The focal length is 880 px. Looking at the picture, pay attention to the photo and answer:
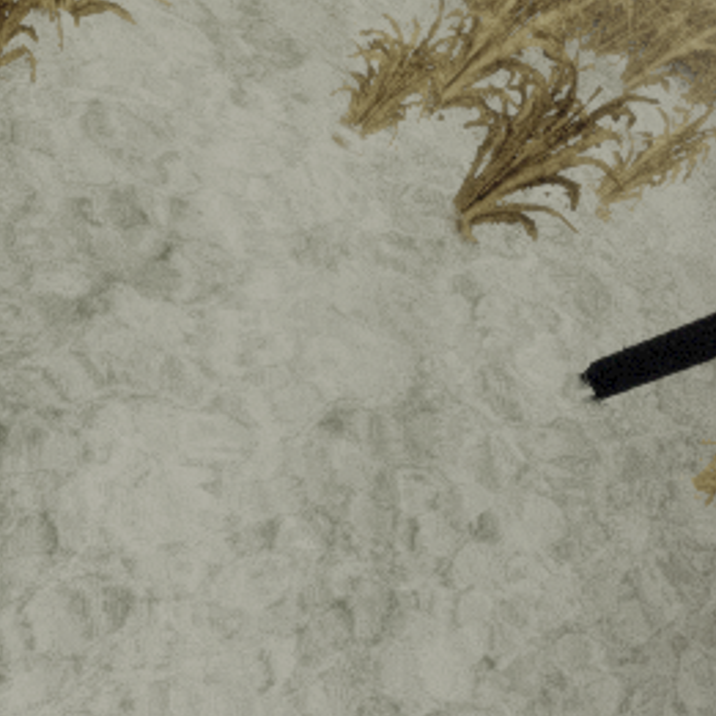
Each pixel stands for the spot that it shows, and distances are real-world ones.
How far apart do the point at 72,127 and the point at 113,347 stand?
1.36m

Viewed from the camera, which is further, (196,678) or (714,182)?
(714,182)

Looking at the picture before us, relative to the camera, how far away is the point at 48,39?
5.45 metres

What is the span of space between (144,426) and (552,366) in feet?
9.73

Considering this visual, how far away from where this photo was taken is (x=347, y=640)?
5.06 m

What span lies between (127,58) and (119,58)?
5cm

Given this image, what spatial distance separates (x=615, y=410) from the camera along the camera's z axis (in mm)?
6616

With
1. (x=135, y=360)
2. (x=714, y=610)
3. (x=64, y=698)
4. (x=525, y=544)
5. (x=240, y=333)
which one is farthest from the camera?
(x=714, y=610)

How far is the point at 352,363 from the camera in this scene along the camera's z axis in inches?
223

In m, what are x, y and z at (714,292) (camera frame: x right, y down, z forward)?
(3.34, -0.61, 7.76)

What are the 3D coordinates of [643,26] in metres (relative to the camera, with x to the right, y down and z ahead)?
(2.59, -3.03, 7.37)

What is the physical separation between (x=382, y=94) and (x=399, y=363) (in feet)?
5.88

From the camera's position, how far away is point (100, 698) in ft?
14.6

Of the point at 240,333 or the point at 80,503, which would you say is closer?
the point at 80,503

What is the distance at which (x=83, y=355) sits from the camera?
16.2 ft

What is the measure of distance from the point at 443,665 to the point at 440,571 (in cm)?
50

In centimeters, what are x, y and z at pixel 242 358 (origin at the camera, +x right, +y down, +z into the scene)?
(-62, -3, 534)

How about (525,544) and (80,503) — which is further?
(525,544)

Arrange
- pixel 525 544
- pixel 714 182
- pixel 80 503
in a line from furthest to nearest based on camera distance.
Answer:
pixel 714 182, pixel 525 544, pixel 80 503

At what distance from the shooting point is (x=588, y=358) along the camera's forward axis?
6673 millimetres

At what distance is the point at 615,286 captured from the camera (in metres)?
7.12

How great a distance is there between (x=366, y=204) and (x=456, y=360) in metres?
1.26

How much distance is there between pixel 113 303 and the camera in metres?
5.10
